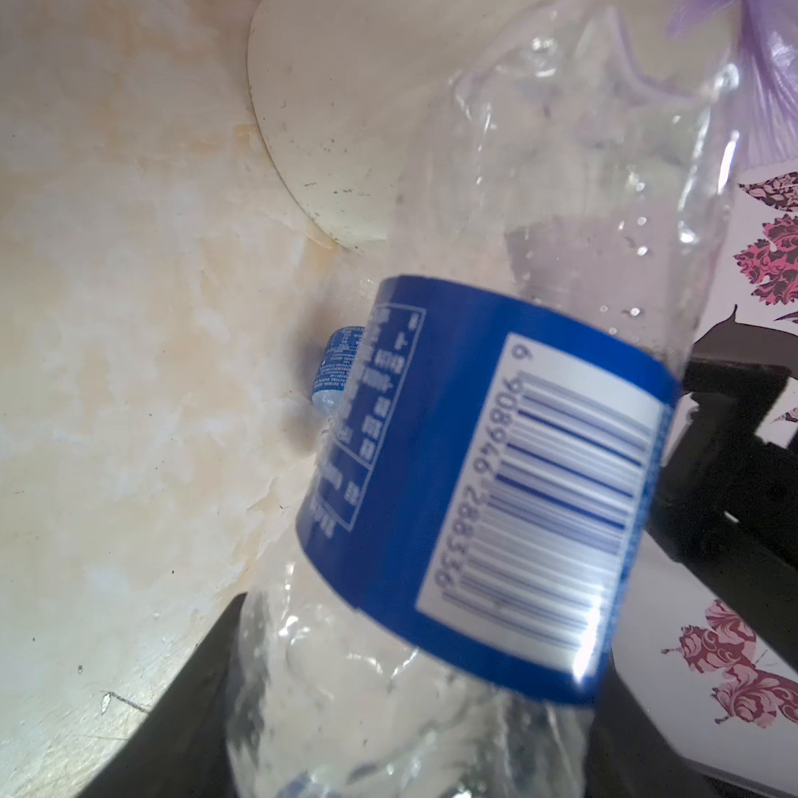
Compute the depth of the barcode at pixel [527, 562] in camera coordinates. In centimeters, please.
5.7
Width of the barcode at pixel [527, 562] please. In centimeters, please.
2.3
